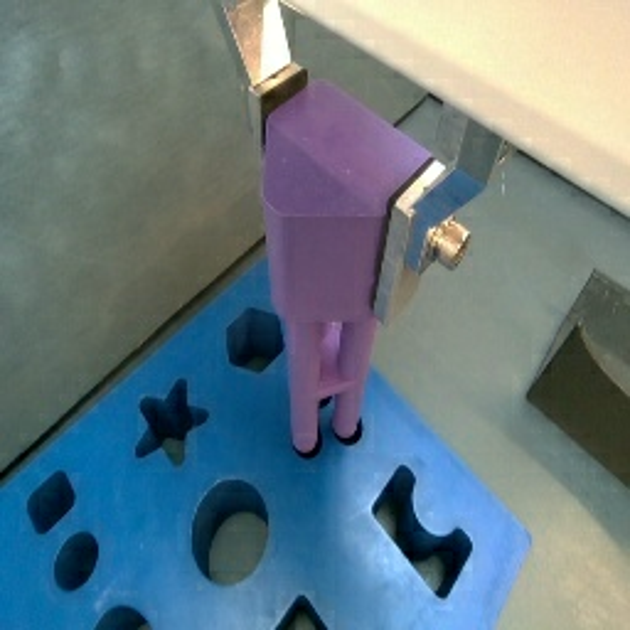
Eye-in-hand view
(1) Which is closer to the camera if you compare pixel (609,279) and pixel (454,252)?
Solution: That's pixel (454,252).
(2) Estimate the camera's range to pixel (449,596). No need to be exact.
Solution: 20 cm from the camera.
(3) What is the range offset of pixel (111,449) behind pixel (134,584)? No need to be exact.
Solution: 3 cm behind.
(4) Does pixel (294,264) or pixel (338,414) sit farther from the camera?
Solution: The farther one is pixel (338,414).
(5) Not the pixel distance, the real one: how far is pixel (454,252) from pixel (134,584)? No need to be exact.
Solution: Just about 20 cm.
